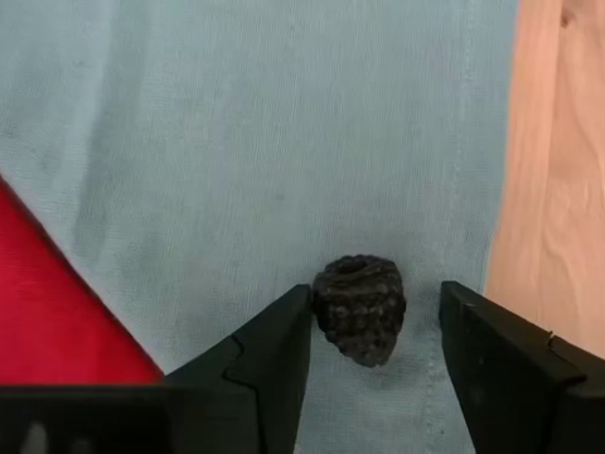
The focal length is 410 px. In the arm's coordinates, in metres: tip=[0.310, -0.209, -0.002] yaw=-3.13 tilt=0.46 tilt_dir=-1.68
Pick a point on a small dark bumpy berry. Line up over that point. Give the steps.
Small dark bumpy berry: pixel (359, 303)
Where the gripper would land: (366, 303)
Error right in the image ~ -0.004 m
Error up in the image ~ 0.001 m
Image right, in the arm's axes = (cos(yaw), sin(yaw)) = (cos(-3.13), sin(-3.13)) = (-1.000, -0.012)
Image up, in the arm's axes = (-sin(yaw), cos(yaw)) = (0.012, -1.000)
Move = error right * image right + error up * image up = -0.004 * (-1.000, -0.012) + 0.001 * (0.012, -1.000) = (0.004, -0.001) m
New position = tip + move = (0.310, -0.209) + (0.004, -0.001) = (0.314, -0.210) m
Length of the move = sqrt(0.004**2 + (-0.001)**2) = 0.004 m
Lined up before moving (within 0.02 m)? 0.004 < 0.02, so yes
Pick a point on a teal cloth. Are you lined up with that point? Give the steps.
Teal cloth: pixel (228, 140)
Where the gripper would land: (366, 303)
Error right in the image ~ -0.037 m
Error up in the image ~ 0.042 m
Image right, in the arm's axes = (cos(yaw), sin(yaw)) = (cos(-3.13), sin(-3.13)) = (-1.000, -0.012)
Image up, in the arm's axes = (-sin(yaw), cos(yaw)) = (0.012, -1.000)
Move = error right * image right + error up * image up = -0.037 * (-1.000, -0.012) + 0.042 * (0.012, -1.000) = (0.038, -0.042) m
New position = tip + move = (0.310, -0.209) + (0.038, -0.042) = (0.348, -0.251) m
Length of the move = sqrt(0.038**2 + (-0.042)**2) = 0.057 m
Lined up (within 0.02 m)? 0.057 >= 0.02, so no
